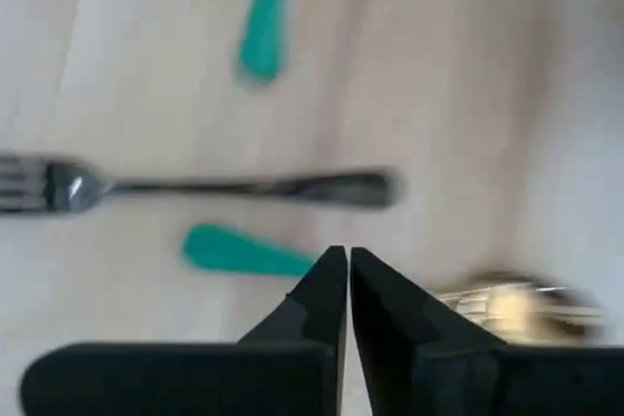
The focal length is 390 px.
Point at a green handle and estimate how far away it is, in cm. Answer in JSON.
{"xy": [262, 42], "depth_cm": 17.9}
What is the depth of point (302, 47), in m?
0.186
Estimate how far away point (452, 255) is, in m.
0.202
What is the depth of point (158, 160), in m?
0.173
